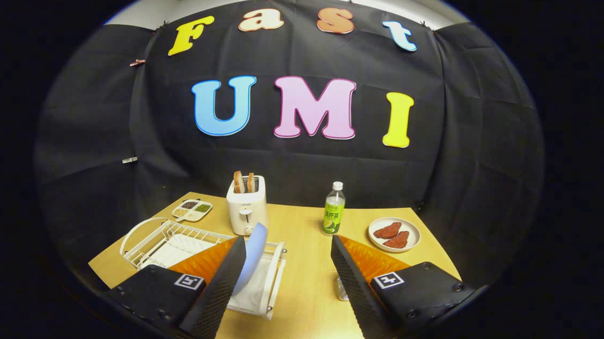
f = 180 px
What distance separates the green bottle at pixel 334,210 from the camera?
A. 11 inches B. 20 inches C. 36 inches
B
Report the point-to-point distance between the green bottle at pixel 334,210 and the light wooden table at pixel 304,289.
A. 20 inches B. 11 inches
B
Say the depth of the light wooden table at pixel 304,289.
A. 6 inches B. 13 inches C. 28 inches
B
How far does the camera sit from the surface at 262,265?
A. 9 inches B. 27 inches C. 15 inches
C
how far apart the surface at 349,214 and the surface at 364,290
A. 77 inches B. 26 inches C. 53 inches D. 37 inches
B
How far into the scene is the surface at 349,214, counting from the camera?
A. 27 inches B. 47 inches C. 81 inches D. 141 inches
A
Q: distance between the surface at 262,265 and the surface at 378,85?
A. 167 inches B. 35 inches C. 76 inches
B
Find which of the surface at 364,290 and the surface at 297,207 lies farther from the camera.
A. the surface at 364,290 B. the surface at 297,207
B
